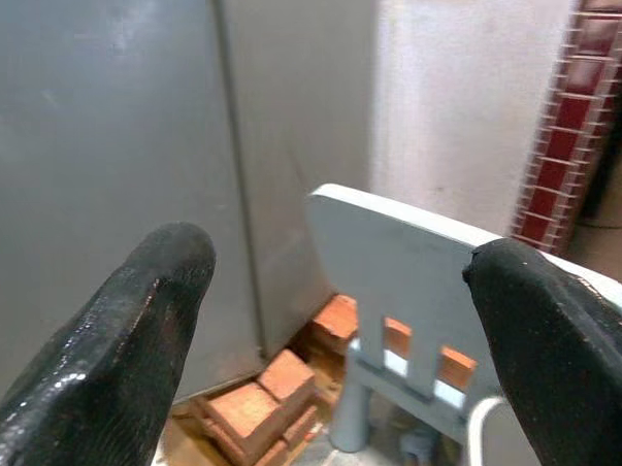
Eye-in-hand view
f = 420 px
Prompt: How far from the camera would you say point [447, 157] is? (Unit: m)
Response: 0.804 m

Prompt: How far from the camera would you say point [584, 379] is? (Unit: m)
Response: 0.063 m

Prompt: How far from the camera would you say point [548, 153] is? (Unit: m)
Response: 0.656 m

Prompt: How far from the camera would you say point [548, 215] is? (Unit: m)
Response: 0.698 m

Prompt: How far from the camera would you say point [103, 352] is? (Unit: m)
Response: 0.057 m

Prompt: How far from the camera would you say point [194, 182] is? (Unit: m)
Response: 0.522 m

